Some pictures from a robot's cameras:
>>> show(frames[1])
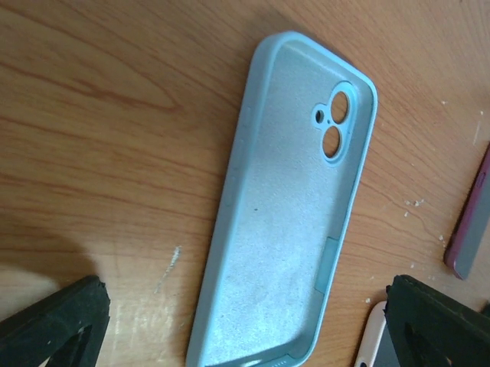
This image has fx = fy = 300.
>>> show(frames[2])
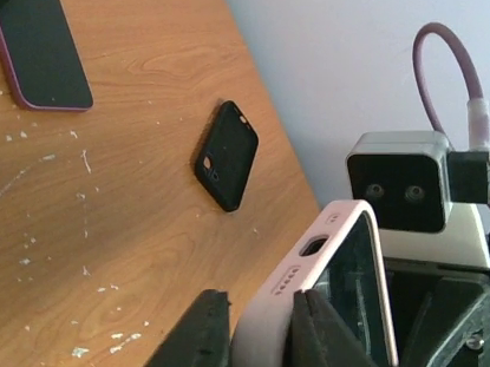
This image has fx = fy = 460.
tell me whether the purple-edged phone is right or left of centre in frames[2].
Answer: Left.
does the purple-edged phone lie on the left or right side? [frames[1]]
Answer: Right.
